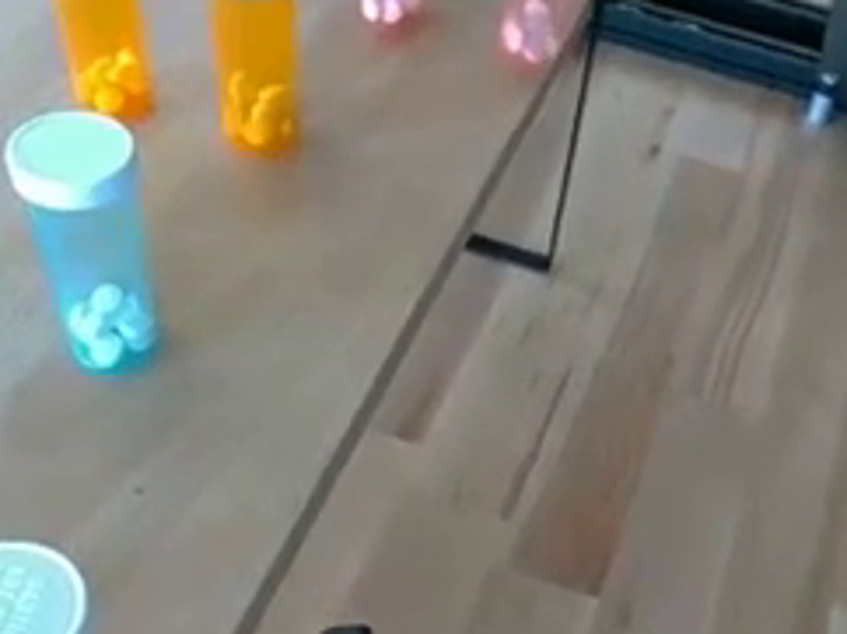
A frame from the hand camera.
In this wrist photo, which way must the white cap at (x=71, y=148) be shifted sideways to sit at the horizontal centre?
Right
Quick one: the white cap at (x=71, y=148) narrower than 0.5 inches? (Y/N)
N
